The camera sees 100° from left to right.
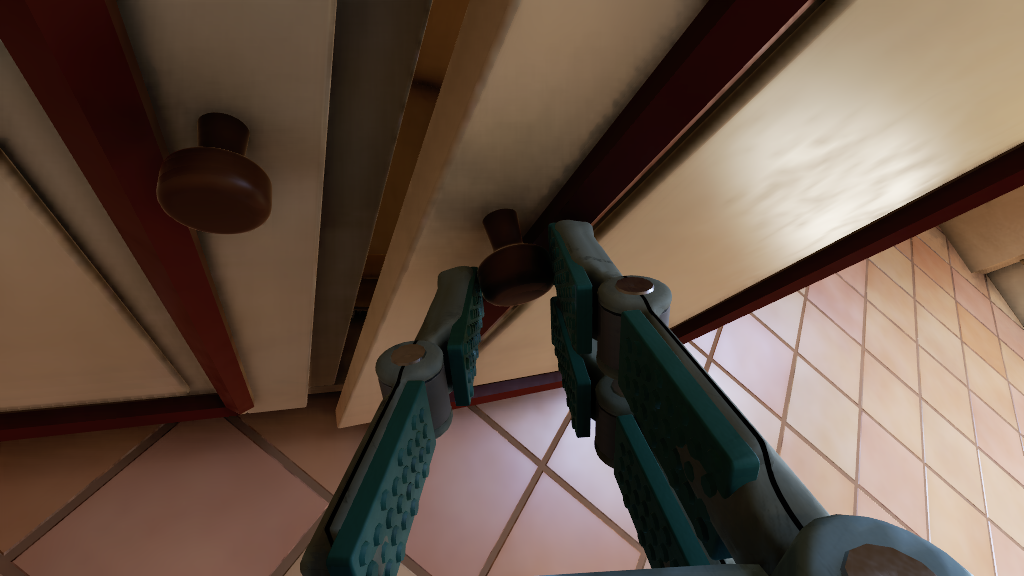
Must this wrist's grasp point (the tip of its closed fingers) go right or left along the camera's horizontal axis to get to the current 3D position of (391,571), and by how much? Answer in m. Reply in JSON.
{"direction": "left", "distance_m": 0.020}

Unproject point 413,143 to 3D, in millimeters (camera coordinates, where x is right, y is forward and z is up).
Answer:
(-145, 638, 213)

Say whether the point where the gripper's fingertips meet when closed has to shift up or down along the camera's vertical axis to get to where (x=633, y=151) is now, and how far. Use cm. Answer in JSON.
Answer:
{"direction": "up", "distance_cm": 4.4}

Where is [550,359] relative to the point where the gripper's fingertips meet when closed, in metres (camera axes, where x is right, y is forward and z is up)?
(0.033, 0.265, -0.057)

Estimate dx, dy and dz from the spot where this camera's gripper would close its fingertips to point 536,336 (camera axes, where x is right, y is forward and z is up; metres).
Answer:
(0.016, 0.176, -0.027)

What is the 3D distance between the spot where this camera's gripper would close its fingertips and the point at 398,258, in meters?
0.06

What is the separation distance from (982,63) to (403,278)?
20.6cm

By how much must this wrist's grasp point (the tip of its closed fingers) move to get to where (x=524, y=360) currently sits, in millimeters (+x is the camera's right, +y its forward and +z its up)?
(9, 240, -54)

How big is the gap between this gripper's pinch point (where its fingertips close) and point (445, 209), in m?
0.04

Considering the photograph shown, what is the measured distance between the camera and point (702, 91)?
0.323 ft

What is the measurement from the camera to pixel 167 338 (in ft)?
0.81

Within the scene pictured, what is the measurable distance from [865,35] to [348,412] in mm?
384

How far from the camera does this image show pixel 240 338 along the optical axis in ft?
0.81

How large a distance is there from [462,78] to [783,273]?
1.057 feet

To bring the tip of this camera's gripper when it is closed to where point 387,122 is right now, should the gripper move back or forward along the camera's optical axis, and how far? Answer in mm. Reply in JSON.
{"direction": "forward", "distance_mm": 24}

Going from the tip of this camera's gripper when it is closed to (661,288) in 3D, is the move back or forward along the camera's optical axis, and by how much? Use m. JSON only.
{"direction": "back", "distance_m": 0.042}

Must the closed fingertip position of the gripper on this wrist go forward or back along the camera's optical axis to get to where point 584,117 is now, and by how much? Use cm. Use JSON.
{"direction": "back", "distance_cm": 2.0}

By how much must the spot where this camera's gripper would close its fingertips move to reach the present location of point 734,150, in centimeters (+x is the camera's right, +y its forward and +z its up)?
(7.4, 1.7, 5.4)

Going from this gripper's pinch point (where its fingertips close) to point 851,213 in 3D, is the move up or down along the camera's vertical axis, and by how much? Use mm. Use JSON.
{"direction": "up", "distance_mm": 49}

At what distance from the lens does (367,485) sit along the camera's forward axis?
6.6 cm
